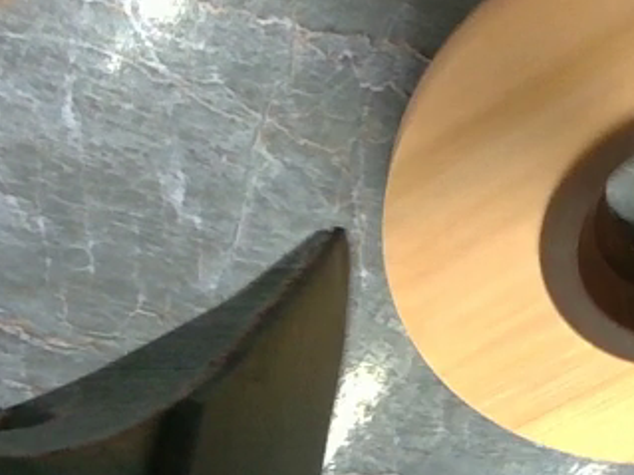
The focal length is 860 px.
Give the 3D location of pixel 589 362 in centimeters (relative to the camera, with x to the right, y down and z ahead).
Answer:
(5.4, 2.6, 16.9)

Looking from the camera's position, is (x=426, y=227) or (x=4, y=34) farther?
(x=4, y=34)

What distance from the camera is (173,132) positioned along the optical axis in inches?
7.26

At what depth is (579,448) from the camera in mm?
183

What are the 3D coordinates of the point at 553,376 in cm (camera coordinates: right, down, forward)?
(4.8, 2.9, 17.2)

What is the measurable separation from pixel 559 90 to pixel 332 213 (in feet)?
0.21

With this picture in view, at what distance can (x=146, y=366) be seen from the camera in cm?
9.5

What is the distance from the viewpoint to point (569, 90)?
0.455ft

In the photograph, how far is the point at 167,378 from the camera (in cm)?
9.0

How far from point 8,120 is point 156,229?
36 mm

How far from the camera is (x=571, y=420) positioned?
0.585ft

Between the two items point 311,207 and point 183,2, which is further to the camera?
point 311,207

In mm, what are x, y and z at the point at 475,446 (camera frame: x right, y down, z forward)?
(41, 53, 220)

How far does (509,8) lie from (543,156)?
28 mm

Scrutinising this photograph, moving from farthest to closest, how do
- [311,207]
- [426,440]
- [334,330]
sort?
1. [426,440]
2. [311,207]
3. [334,330]

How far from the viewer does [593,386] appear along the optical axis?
17.3 cm

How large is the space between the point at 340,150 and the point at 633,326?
7.0cm

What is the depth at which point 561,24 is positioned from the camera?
0.436 ft

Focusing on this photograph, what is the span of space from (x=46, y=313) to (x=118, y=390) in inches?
5.15

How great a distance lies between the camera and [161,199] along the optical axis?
19.3cm

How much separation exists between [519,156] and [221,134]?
6.6cm

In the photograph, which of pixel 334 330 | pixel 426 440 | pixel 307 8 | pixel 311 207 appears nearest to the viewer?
pixel 334 330
